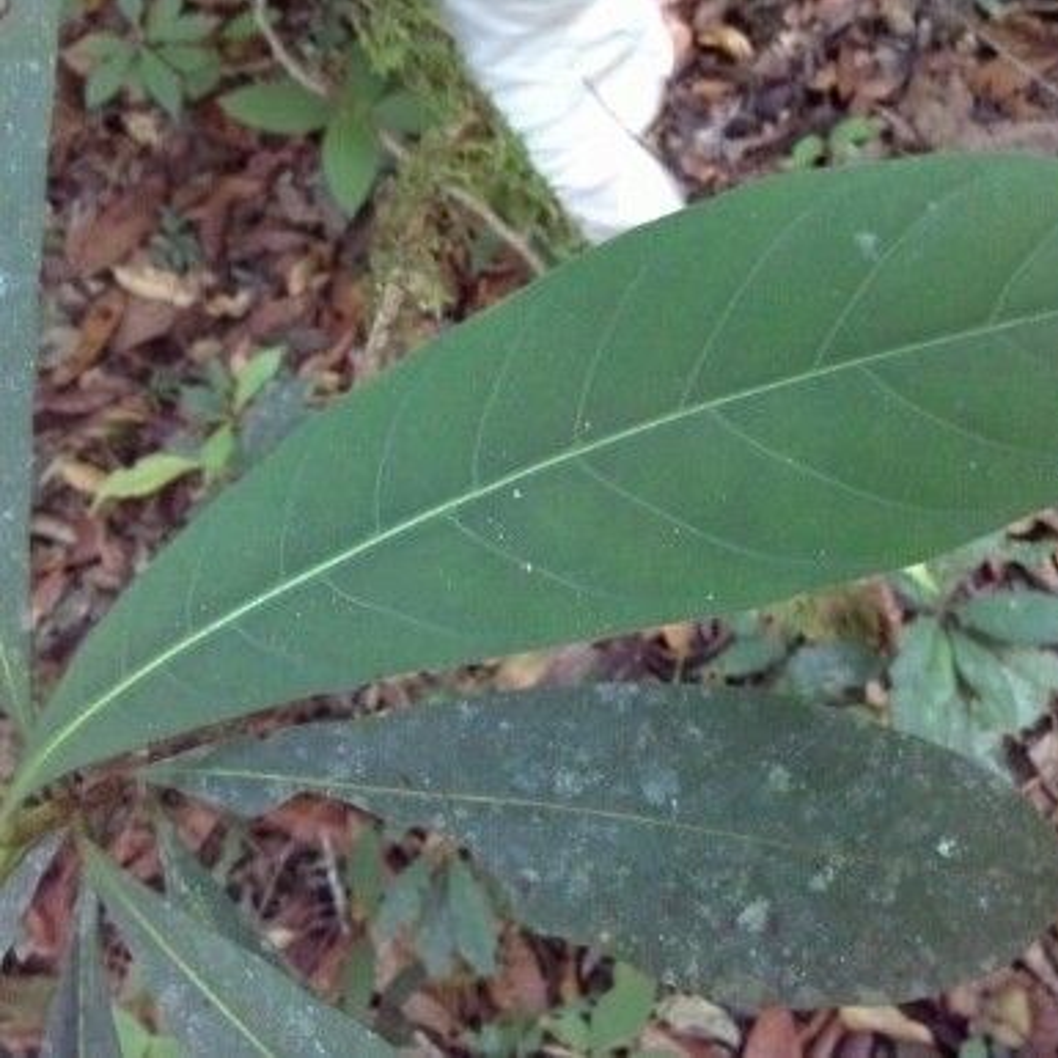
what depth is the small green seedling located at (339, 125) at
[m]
2.25 m
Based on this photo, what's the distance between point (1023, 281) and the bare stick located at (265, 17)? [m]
1.21 m
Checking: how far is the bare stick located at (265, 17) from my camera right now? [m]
2.27 m
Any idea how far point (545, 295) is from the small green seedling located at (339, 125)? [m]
1.04 m
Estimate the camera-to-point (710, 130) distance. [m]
2.23 m
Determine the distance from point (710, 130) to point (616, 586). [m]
1.04 m
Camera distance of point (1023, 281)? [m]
1.21 m
